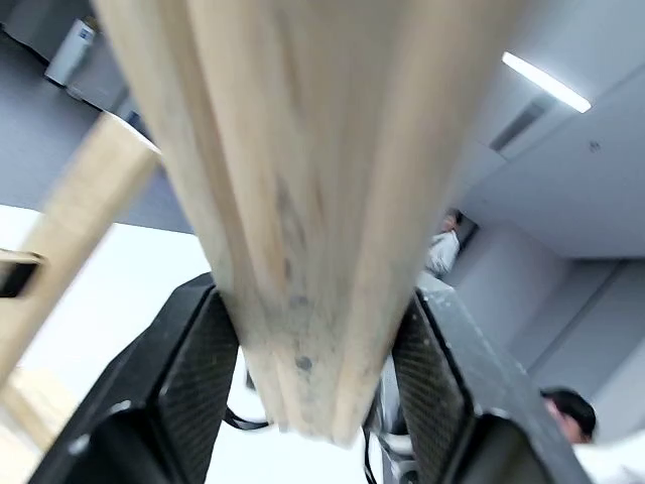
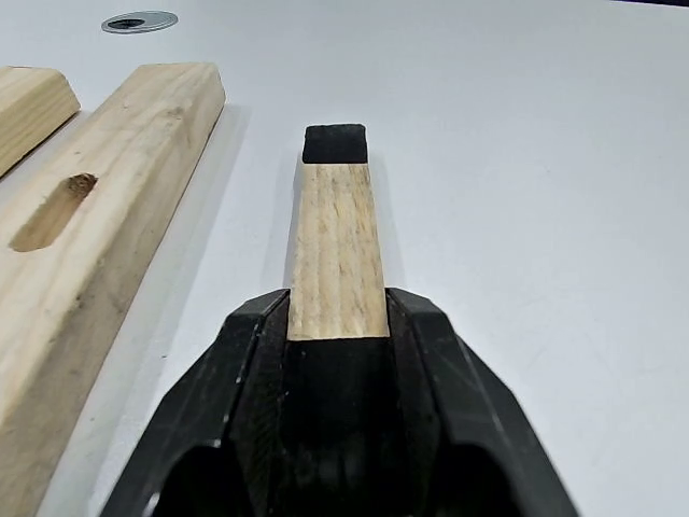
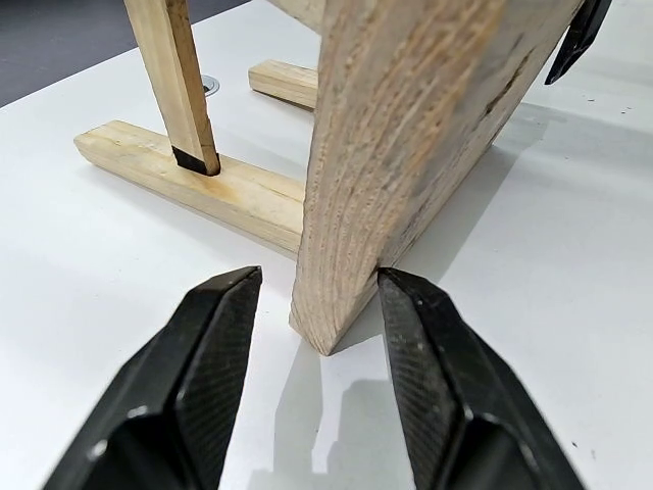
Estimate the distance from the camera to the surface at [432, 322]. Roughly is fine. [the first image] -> 62 mm.
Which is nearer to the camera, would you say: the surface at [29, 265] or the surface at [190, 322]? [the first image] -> The surface at [190, 322].
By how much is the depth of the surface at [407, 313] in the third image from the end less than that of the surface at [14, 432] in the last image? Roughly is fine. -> 54 mm.
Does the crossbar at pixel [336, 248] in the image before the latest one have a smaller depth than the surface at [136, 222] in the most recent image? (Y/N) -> Y.
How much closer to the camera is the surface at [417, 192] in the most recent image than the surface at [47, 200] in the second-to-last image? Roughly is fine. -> 25 mm.
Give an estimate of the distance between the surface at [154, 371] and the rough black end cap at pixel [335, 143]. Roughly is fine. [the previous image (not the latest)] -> 112 mm.
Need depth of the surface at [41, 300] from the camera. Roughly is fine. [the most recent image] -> 165 mm.
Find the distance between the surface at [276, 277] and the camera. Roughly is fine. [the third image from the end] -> 63 mm.
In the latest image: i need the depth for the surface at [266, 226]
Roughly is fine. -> 177 mm.
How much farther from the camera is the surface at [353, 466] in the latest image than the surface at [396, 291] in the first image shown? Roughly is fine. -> 55 mm.
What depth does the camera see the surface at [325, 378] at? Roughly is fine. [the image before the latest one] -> 83 mm.
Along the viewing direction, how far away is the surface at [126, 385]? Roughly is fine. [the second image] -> 85 mm.
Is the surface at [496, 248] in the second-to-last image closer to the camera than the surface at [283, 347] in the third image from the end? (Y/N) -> N.
